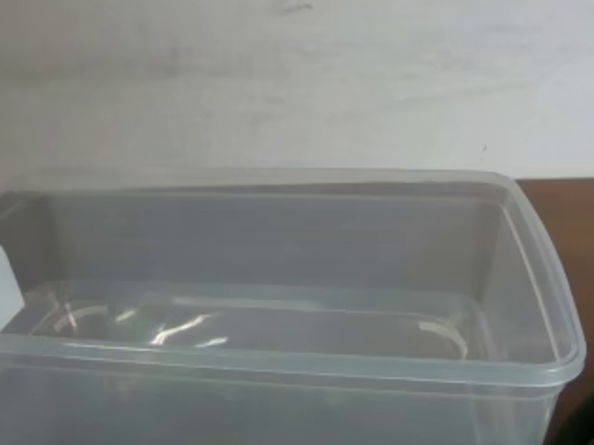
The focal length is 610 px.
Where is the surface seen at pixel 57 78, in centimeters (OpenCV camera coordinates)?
(-23.5, -14.1, 60.4)

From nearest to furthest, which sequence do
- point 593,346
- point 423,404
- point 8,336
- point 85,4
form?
point 423,404 < point 8,336 < point 593,346 < point 85,4

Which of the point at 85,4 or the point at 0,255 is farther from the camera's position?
the point at 85,4

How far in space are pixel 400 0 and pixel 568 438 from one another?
0.402m

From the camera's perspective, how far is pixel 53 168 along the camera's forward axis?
64.6cm

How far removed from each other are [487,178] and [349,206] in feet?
0.274

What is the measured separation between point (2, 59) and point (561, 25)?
523mm

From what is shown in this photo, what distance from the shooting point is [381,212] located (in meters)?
0.385

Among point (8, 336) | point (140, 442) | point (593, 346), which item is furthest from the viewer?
point (593, 346)

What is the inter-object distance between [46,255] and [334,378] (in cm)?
29.1

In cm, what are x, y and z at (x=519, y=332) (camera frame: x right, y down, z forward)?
(11.6, 5.8, 31.9)

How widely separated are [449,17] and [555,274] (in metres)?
0.360

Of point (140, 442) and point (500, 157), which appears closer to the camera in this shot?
point (140, 442)

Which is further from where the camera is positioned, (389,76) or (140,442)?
(389,76)

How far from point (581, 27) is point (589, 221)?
0.571 ft

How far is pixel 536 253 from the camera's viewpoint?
0.942ft

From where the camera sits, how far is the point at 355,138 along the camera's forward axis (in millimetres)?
611

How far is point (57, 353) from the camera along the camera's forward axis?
237 millimetres

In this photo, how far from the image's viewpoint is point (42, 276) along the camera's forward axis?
44.0cm

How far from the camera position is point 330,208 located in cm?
38.9

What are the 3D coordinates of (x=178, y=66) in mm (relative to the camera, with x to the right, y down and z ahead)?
(-113, -147, 590)

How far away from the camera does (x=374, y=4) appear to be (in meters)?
0.558

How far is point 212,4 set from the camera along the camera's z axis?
22.23 inches
